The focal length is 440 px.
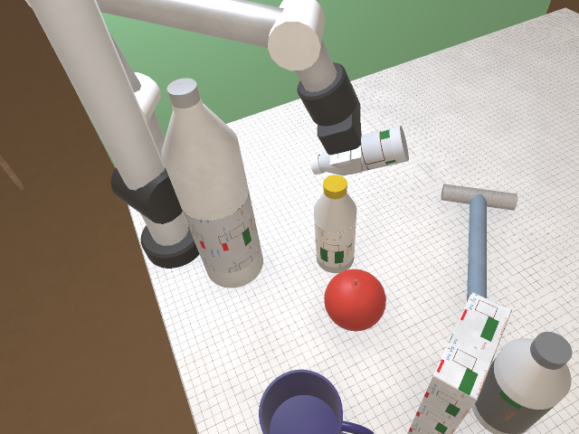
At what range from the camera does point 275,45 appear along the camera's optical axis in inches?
19.36

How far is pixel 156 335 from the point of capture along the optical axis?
5.268 ft

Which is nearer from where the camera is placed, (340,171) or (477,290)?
(477,290)

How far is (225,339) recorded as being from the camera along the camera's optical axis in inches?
23.57

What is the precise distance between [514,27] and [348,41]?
43.0cm

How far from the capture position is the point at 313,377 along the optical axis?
48.9cm

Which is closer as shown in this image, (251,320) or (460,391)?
(460,391)

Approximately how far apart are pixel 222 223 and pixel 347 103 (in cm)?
22.0

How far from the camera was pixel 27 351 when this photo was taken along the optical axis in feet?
5.27

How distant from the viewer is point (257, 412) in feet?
1.75

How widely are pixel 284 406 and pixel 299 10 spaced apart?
1.495 feet

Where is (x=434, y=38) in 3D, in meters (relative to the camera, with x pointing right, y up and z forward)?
(0.350, 0.431, 1.069)

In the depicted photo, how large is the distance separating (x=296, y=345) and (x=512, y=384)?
26.2 centimetres

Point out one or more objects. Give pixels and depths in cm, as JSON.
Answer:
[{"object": "box", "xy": [461, 367], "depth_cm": 37.5}, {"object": "bottle", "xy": [335, 226], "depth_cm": 57.2}]

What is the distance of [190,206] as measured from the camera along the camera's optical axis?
1.712ft

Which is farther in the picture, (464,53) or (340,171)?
(464,53)

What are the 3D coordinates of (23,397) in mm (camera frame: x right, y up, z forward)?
(-895, -609, 1495)

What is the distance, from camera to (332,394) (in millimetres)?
484
